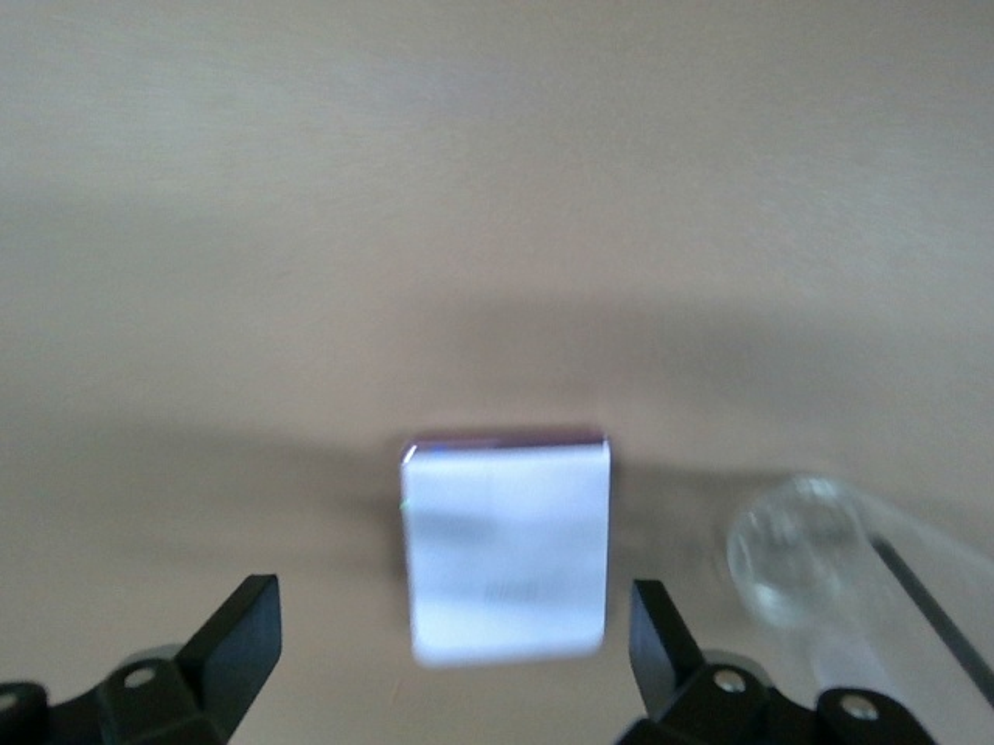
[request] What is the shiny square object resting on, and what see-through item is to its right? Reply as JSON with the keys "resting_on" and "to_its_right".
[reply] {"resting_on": "plain beige surface", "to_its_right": "clear glass-like object"}
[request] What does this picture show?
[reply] A shiny, pale, squarish object with rounded corners lies on a plain beige surface between two black gripper fingers, with a clear, glass-like object and a thin dark stick at the right.
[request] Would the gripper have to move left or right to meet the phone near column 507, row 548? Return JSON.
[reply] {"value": "right"}
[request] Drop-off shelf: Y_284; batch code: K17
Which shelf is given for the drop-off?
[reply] Shelf Y_284
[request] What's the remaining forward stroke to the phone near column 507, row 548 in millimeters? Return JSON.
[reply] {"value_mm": 60}
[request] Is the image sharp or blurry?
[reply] It is somewhat blurry and grainy.
